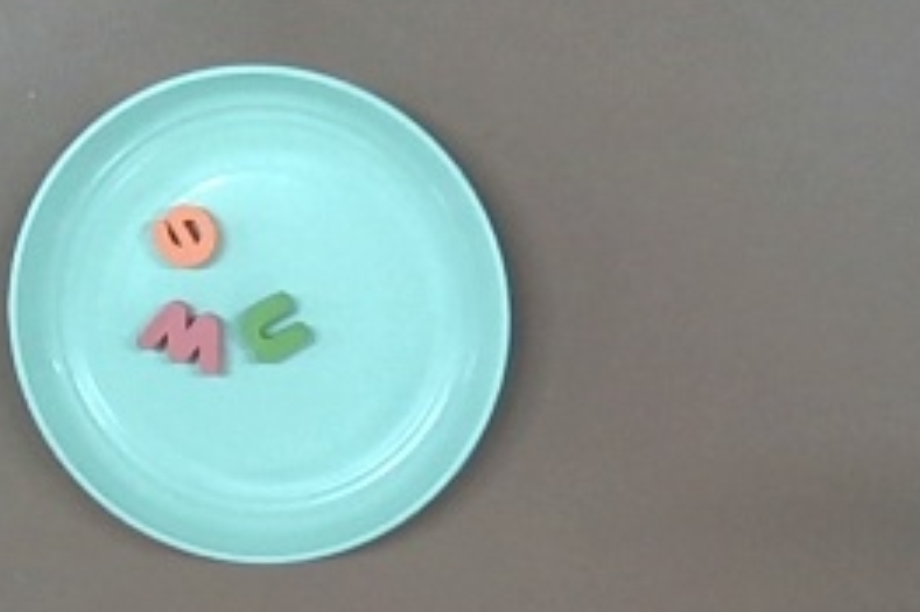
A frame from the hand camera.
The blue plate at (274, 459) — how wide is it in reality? 196mm
